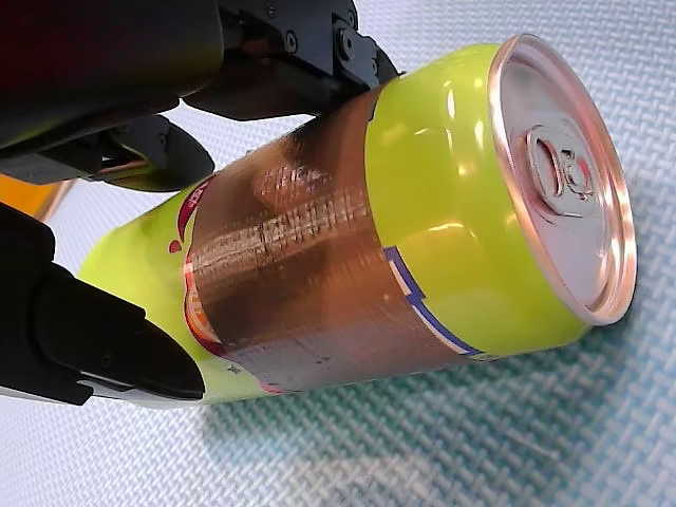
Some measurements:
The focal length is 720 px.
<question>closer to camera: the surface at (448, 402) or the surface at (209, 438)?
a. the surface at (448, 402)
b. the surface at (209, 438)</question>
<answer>a. the surface at (448, 402)</answer>
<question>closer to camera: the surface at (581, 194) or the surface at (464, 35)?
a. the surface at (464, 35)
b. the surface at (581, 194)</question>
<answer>b. the surface at (581, 194)</answer>
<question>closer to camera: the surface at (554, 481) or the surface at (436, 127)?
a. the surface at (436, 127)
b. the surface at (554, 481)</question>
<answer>a. the surface at (436, 127)</answer>
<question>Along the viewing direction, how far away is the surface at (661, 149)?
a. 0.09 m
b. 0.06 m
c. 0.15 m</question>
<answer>c. 0.15 m</answer>
